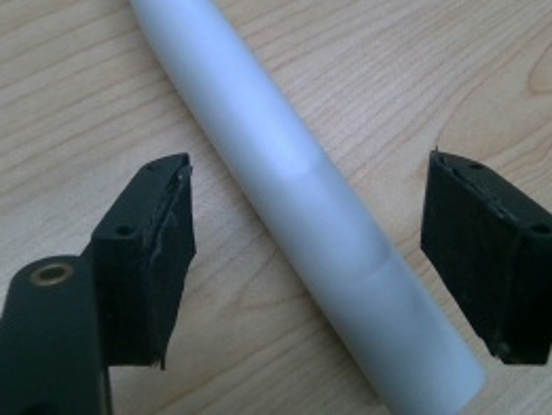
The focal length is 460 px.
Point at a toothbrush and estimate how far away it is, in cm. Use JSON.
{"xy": [413, 356], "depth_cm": 9.3}
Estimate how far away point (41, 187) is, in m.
0.131
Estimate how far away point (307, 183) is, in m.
0.120
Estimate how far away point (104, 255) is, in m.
0.069
